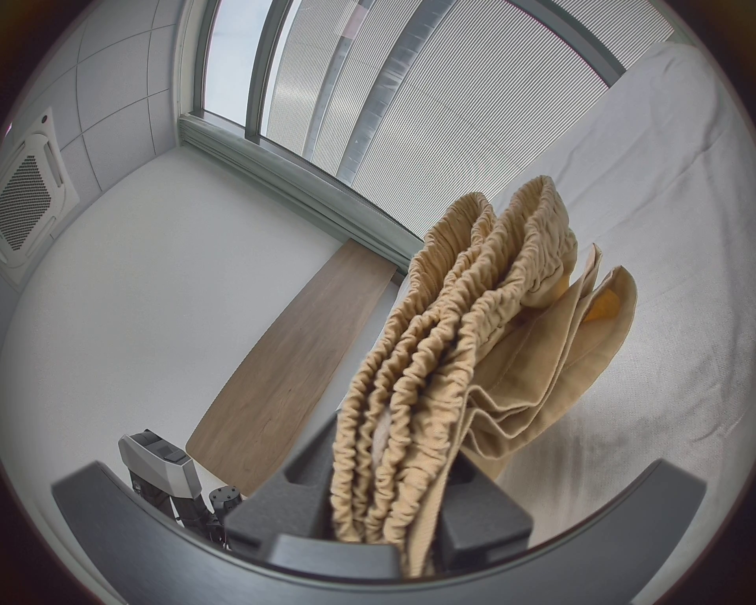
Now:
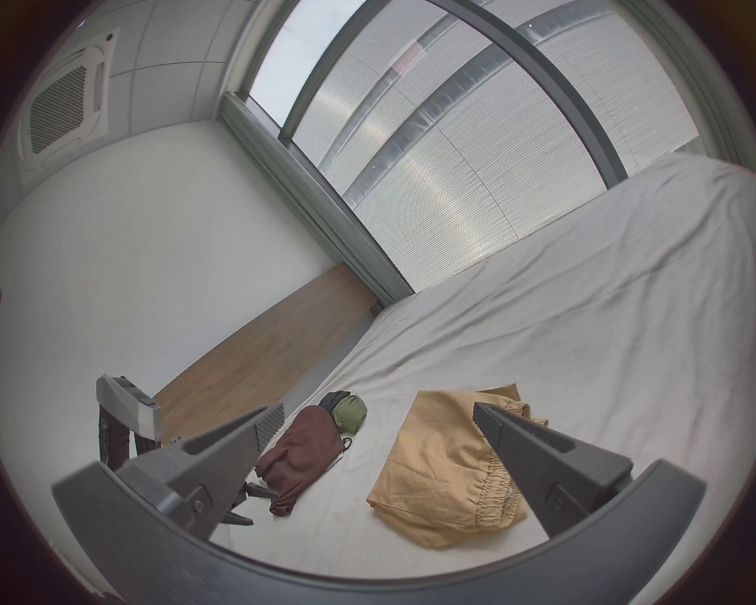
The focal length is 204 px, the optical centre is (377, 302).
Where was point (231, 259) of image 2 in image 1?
[234, 270]
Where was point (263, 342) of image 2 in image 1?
[288, 343]
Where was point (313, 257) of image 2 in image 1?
[318, 242]
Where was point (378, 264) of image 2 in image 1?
[387, 229]
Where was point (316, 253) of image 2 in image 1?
[321, 238]
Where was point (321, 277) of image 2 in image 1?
[331, 261]
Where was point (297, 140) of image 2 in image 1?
[266, 134]
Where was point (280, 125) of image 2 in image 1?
[243, 125]
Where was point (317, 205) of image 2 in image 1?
[305, 188]
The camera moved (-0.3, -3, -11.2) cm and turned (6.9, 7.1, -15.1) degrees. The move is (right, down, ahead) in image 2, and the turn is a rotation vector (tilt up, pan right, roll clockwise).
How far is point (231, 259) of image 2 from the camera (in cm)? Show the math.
In image 1: (234, 270)
Lens distortion: too large to triangulate
Depth ≈ 105.2 cm
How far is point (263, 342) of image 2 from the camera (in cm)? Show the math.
In image 1: (288, 343)
Lens distortion: too large to triangulate
Depth ≈ 94.8 cm
